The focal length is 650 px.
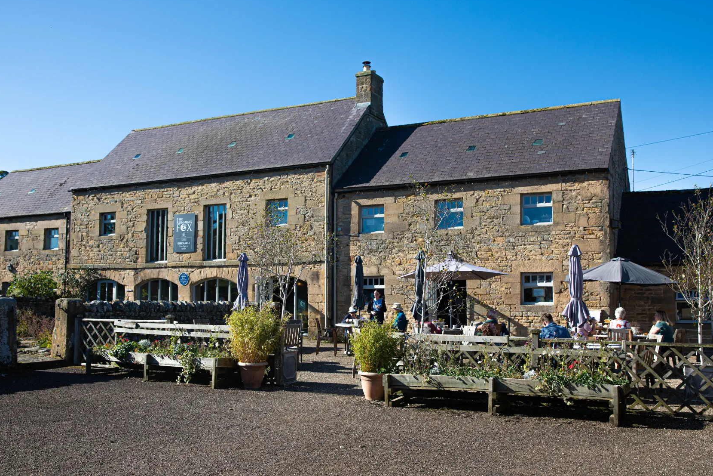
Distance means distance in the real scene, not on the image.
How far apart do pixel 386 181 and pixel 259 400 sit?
11.9 meters

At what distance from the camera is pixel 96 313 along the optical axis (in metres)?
14.0

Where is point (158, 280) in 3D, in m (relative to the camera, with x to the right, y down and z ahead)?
(-7.24, 1.56, 23.61)

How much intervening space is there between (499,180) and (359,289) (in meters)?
5.46

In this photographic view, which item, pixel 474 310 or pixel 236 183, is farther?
pixel 236 183

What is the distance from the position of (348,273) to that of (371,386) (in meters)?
11.3

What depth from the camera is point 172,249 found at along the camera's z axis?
2331 centimetres

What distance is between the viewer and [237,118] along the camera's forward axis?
2651cm

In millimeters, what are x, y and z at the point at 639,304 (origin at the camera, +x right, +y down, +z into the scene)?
(7941, 1874, 18109)

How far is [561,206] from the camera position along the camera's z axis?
59.7 ft

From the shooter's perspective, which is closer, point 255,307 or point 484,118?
point 255,307

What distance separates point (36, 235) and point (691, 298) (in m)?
24.7

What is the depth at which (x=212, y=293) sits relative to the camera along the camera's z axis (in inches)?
889

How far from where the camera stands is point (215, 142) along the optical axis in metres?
25.2

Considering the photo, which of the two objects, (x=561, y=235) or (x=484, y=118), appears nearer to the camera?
(x=561, y=235)

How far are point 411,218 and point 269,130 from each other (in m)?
7.84

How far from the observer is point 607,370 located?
8166mm

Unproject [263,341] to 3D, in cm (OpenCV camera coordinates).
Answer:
(-152, 169, 1054)

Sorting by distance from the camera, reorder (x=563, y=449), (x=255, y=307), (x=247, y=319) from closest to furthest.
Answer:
(x=563, y=449)
(x=247, y=319)
(x=255, y=307)

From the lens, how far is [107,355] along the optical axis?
1200 cm

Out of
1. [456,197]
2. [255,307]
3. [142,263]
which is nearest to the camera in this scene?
[255,307]

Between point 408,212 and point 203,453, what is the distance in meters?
14.2

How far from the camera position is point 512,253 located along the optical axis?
18.6 metres
